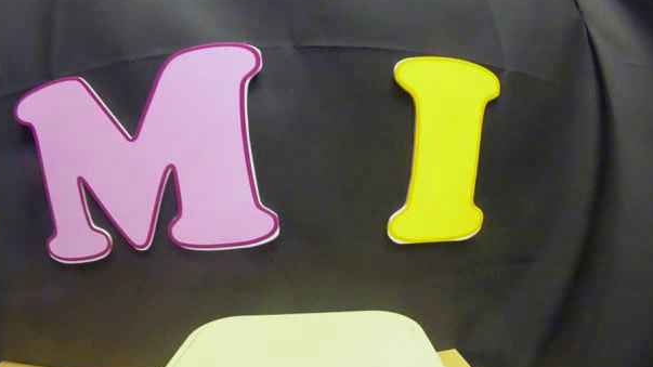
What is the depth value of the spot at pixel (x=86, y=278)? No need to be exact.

approx. 41 cm

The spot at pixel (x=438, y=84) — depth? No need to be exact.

approx. 44 cm

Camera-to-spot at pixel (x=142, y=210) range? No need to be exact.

approx. 40 cm

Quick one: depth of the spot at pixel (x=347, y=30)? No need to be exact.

approx. 41 cm

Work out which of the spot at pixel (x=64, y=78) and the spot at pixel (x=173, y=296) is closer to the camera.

the spot at pixel (x=64, y=78)

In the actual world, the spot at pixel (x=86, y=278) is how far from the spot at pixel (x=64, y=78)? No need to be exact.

approx. 34 cm

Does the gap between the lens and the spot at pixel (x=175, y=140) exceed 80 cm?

nope

